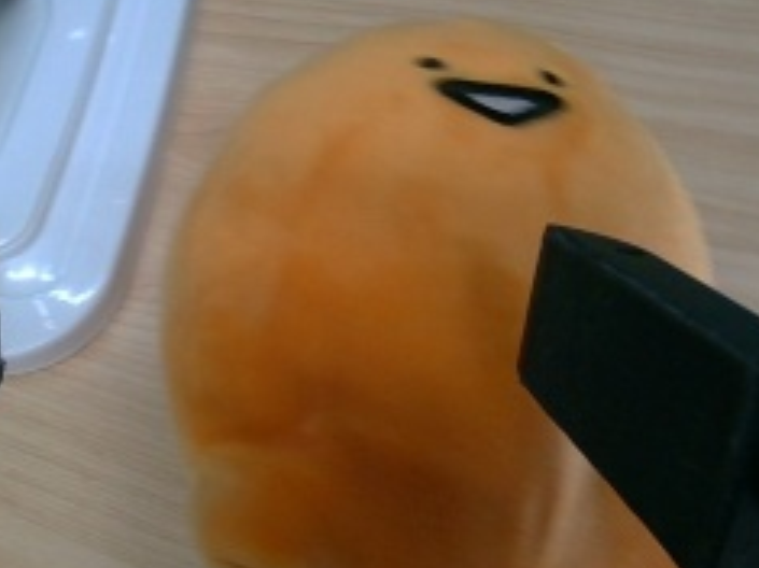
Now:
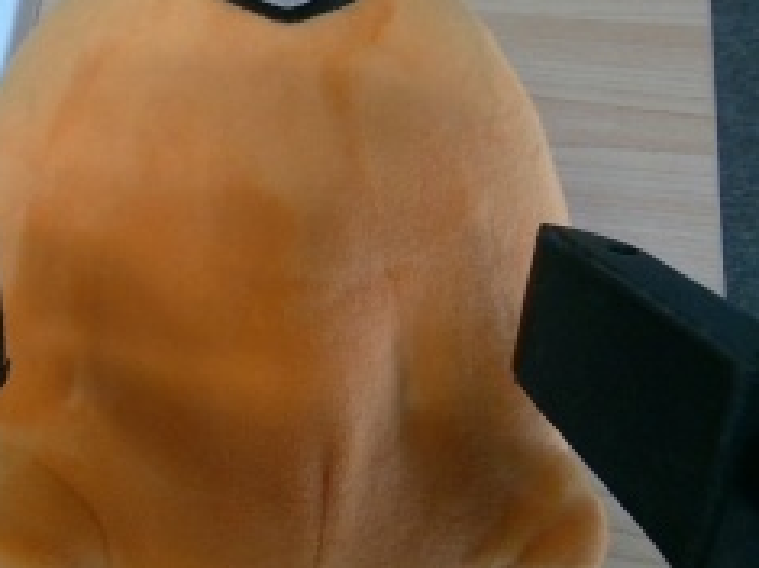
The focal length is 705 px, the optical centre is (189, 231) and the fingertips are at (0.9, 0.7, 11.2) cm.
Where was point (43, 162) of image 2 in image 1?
[296, 223]
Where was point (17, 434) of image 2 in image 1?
[256, 451]
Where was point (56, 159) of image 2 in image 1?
[310, 222]
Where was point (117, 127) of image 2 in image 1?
[369, 201]
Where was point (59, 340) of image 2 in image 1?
[304, 376]
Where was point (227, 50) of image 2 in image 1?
[461, 144]
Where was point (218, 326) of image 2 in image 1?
[460, 375]
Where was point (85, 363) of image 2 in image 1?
[326, 397]
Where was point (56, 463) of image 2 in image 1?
[296, 479]
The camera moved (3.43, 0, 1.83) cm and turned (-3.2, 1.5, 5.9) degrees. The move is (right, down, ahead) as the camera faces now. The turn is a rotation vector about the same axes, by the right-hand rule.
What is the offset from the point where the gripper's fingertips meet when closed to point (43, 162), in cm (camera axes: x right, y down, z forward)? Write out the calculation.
Match in image 1: (296, 223)
Lens distortion: small
With the camera's turn undone = (296, 223) rotated by (3.2, -1.5, -5.9) degrees = (274, 174)
Parallax in x = 274 - 43 = 231 px
Pixels from centre = 274 - 189 = 85 px
Depth = (focal length · move right - pixels from centre · move ahead) / parallax = (705 · 3.43 - 85 · 1.83) / 231 = (2418.15 - 155.55) / 231 = 2262.6 / 231 = 9.8 cm
Right of the camera = (x - centre x) · depth / focal length = (43 - 189) · 9.8 / 705 = -2.0 cm
Down from the camera = (y - centre y) · depth / focal length = (162 - 231) · 9.8 / 705 = -1.0 cm
From the fingertips = (right, down, depth) - fingertips = (-2.0, -1.0, 9.8) - (0.9, 0.7, 11.2) = (-2.9, -1.7, -1.4) cm
Would the fingertips close on that exact spot? no
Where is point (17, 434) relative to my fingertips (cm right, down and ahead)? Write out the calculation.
Match in image 1: (256, 451)
Lens distortion: small
With the camera's turn undone = (256, 451) rotated by (3.2, -1.5, -5.9) degrees = (256, 401)
Parallax in x = 256 - 17 = 239 px
Pixels from centre = 256 - 189 = 67 px
Depth = (focal length · move right - pixels from centre · move ahead) / parallax = (705 · 3.43 - 67 · 1.83) / 239 = (2418.15 - 122.61) / 239 = 2295.54 / 239 = 9.6 cm
Right of the camera = (x - centre x) · depth / focal length = (17 - 189) · 9.6 / 705 = -2.3 cm
Down from the camera = (y - centre y) · depth / focal length = (434 - 231) · 9.6 / 705 = 2.8 cm
From the fingertips = (right, down, depth) - fingertips = (-2.3, 2.8, 9.6) - (0.9, 0.7, 11.2) = (-3.2, 2.1, -1.6) cm
Would the fingertips close on that exact spot? maybe
